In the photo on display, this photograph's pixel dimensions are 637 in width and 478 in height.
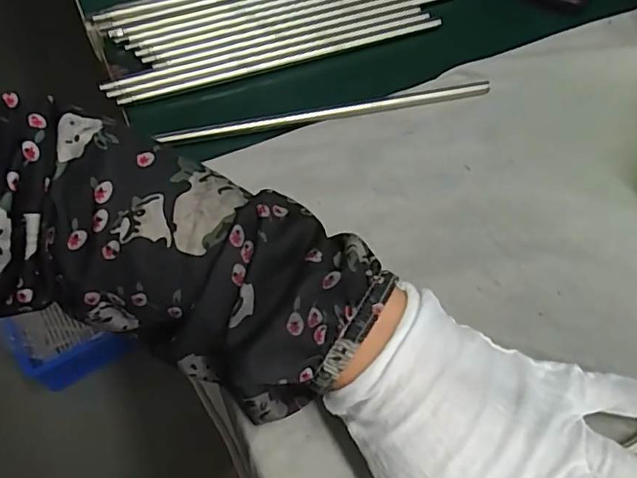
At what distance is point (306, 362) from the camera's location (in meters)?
0.218

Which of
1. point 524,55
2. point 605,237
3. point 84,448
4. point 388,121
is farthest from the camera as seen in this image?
point 84,448

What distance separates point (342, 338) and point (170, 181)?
9.4cm

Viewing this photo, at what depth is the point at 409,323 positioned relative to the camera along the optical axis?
0.746 ft

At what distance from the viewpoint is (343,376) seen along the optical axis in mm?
222

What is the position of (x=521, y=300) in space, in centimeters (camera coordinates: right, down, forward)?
(10.7, 3.2, 30.1)

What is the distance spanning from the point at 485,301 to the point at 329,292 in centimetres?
11.8

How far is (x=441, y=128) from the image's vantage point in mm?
360

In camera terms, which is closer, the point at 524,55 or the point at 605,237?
the point at 605,237

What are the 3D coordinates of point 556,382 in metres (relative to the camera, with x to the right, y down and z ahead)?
(0.107, 0.064, 0.256)

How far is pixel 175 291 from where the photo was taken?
22.7 centimetres

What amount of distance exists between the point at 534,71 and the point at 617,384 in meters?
0.219

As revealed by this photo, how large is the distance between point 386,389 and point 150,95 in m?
0.246

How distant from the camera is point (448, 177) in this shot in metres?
0.339

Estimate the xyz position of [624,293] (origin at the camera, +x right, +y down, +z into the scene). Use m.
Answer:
(0.163, 0.029, 0.305)

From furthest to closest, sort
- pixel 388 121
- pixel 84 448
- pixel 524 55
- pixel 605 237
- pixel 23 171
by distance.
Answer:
1. pixel 84 448
2. pixel 524 55
3. pixel 388 121
4. pixel 605 237
5. pixel 23 171

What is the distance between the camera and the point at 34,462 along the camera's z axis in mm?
1015

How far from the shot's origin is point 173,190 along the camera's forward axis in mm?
228

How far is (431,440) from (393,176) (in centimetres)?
16.3

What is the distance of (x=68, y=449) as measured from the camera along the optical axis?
1037mm

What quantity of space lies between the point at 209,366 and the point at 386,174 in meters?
0.153

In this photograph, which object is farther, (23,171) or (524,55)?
(524,55)

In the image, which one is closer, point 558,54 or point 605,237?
point 605,237
